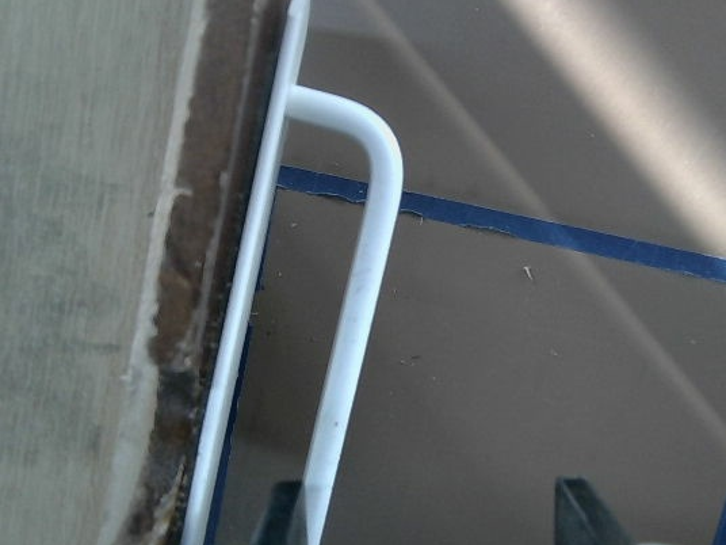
What distance is the point at (484, 221) from the camera at, in millimeters? Leave out the unit. 274
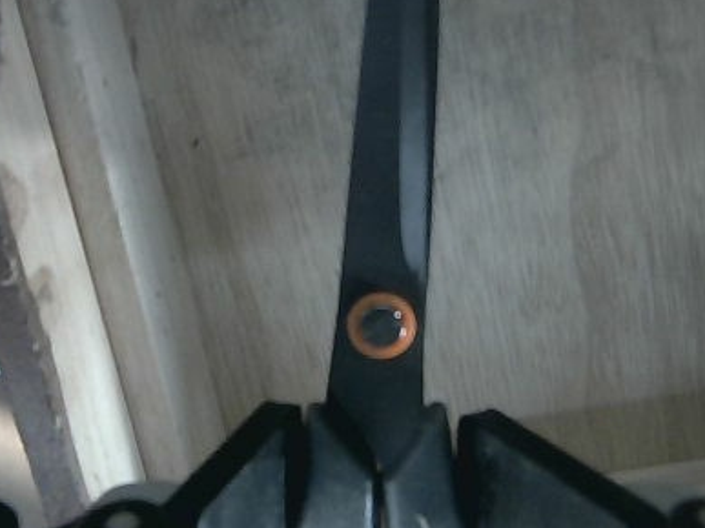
What distance is the point at (239, 197) from the camera at, in millimeters? Leave out the unit. 216
